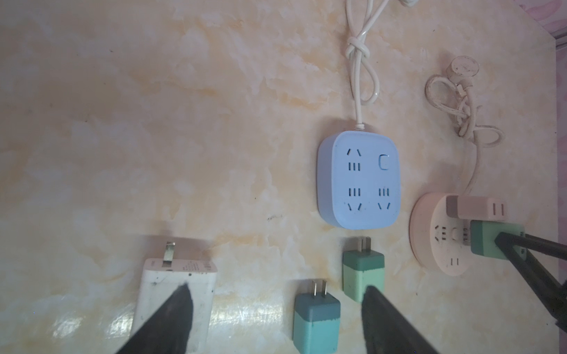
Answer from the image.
Input: Estimate the distance from the camera to the white charger @ (163, 283). Use a full sentence.
Output: The camera sees the white charger @ (163, 283) at a depth of 167 millimetres.
Input: Need to know the nearer one: pixel (175, 202) or pixel (372, 42). Use a full sentence.
Output: Of pixel (175, 202) and pixel (372, 42), the lower depth value goes to pixel (175, 202).
Input: Between the white charger @ (163, 283) and pixel (55, 262), how far is it? Use a full sentence.
Output: The segment joining pixel (55, 262) and the white charger @ (163, 283) has a length of 79 millimetres.
Input: Pixel (10, 118) or pixel (491, 96), which one's closer? Use a full sentence.
Output: Checking pixel (491, 96) against pixel (10, 118), the one with less depth is pixel (10, 118).
Input: What distance is pixel (213, 263) from the camera at? Use a full sentence.
Output: The range from the camera to pixel (213, 263) is 213 millimetres.
Input: Between pixel (175, 202) and pixel (213, 263), how far is it? Use a full sentence.
Output: A straight line from pixel (213, 263) to pixel (175, 202) would be 62 millimetres long.
Input: Pixel (222, 151) closer than 500 millimetres to the lens? (Y/N)
Output: Y
